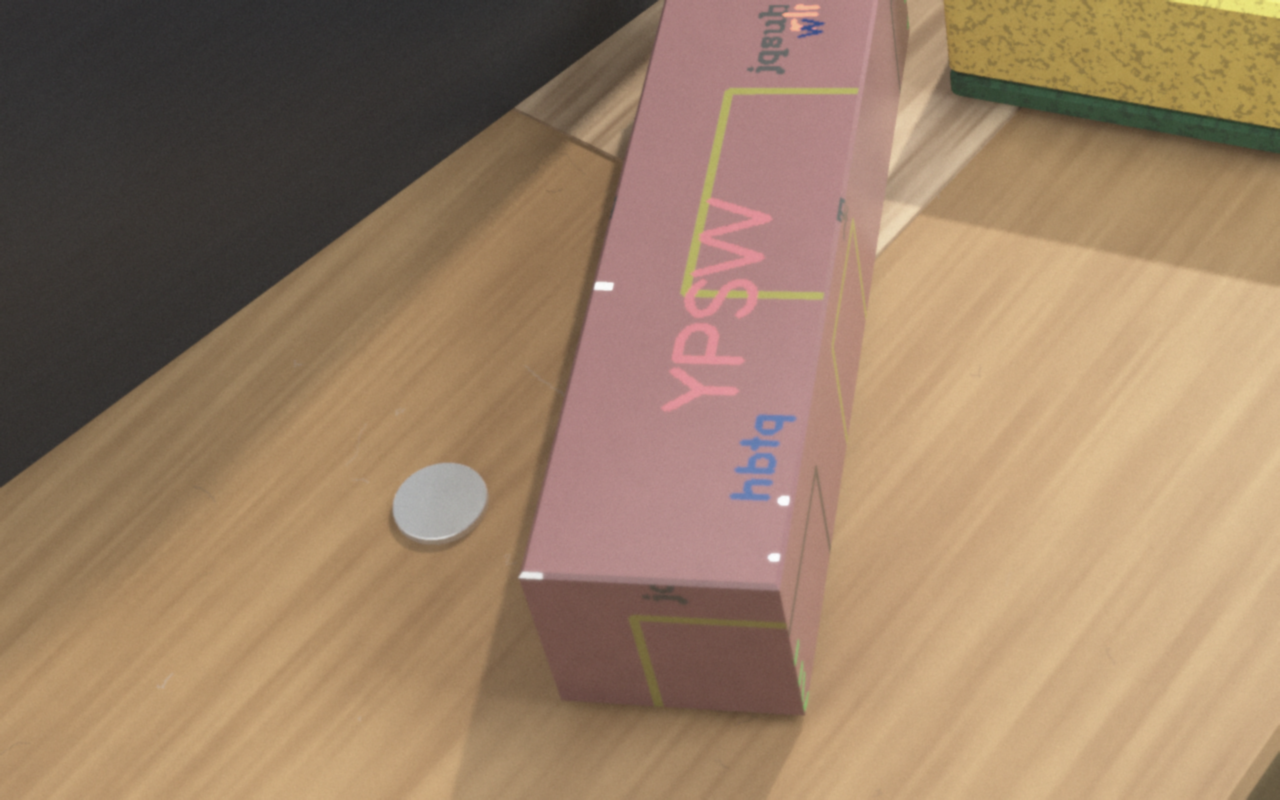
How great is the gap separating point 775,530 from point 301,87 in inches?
6.03

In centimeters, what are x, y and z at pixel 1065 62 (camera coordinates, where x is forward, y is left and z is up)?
(47.5, -8.7, 6.9)

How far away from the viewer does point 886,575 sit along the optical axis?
421 millimetres

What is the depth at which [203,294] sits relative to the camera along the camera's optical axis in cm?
48.2

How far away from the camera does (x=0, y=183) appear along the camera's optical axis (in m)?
0.432

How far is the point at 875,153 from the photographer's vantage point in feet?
1.528

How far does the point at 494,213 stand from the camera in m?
0.499

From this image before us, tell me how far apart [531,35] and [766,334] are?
5.12 inches

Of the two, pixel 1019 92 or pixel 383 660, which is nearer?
pixel 383 660

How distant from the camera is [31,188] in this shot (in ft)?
1.435

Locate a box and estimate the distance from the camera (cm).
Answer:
[720,361], 40.7 cm

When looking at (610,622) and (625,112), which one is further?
(625,112)

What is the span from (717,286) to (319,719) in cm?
10.6

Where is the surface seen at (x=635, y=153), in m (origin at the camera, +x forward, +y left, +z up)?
(0.445, 0.001, 0.047)

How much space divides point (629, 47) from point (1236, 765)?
22.2 cm

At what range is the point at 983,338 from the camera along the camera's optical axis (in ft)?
1.488

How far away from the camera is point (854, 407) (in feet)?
1.469
